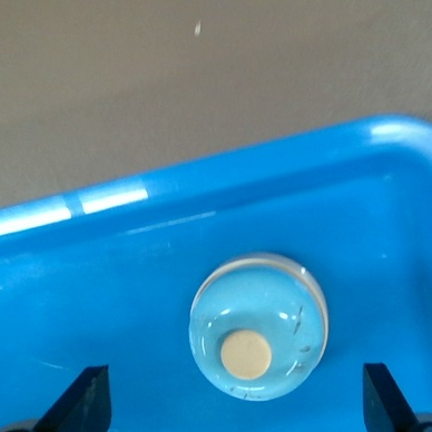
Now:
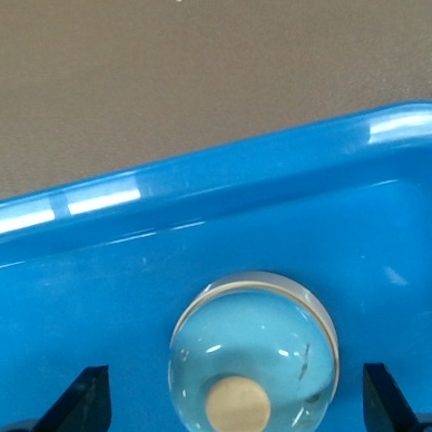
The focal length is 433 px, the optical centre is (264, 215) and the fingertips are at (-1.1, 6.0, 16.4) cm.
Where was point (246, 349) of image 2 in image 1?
[252, 311]
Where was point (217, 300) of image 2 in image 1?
[228, 274]
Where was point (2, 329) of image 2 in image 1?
[30, 309]
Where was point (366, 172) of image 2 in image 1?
[350, 170]
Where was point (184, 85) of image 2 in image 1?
[201, 101]
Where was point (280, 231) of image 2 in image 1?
[279, 219]
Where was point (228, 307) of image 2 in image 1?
[237, 280]
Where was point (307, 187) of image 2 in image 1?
[302, 183]
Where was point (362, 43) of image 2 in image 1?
[346, 66]
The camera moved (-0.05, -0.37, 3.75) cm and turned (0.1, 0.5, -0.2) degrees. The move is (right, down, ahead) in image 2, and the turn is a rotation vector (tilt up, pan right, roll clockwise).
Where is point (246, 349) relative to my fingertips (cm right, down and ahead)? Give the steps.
Match in image 1: (252, 311)
Lens distortion: small
Corrected for the turn = (252, 311) rotated by (-0.1, -0.5, 0.2) degrees = (248, 312)
Shift in y = 312 − 349 = -37 px
Pixels from centre = 312 − 215 = 97 px
Depth = (focal length × move down − pixels from centre × move ahead) / shift = (433 × (-0.37) − 97 × 3.75) / (-37) = (-160.21 − 363.75) / (-37) = -523.96 / (-37) = 14.2 cm
Right of the camera = (x − centre x) × depth / focal length = (246 − 264) × 14.2 / 433 = -0.6 cm
Down from the camera = (y − centre y) × depth / focal length = (349 − 215) × 14.2 / 433 = 4.4 cm
From the fingertips = (right, down, depth) − fingertips = (-0.6, 4.4, 14.2) − (-1.1, 6.0, 16.4) = (0.5, -1.6, -2.2) cm
Between the fingers? maybe
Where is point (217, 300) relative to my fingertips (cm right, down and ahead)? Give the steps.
Match in image 1: (228, 274)
Lens distortion: small
Corrected for the turn = (228, 274) rotated by (-0.1, -0.5, 0.2) degrees = (224, 275)
Shift in y = 275 − 300 = -25 px
Pixels from centre = 275 − 215 = 60 px
Depth = (focal length × move down − pixels from centre × move ahead) / shift = (433 × (-0.37) − 60 × 3.75) / (-25) = (-160.21 − 225) / (-25) = -385.21 / (-25) = 15.4 cm
Right of the camera = (x − centre x) × depth / focal length = (217 − 264) × 15.4 / 433 = -1.7 cm
Down from the camera = (y − centre y) × depth / focal length = (300 − 215) × 15.4 / 433 = 3.0 cm
From the fingertips = (right, down, depth) − fingertips = (-1.7, 3.0, 15.4) − (-1.1, 6.0, 16.4) = (-0.6, -3.0, -1.0) cm
Between the fingers? no
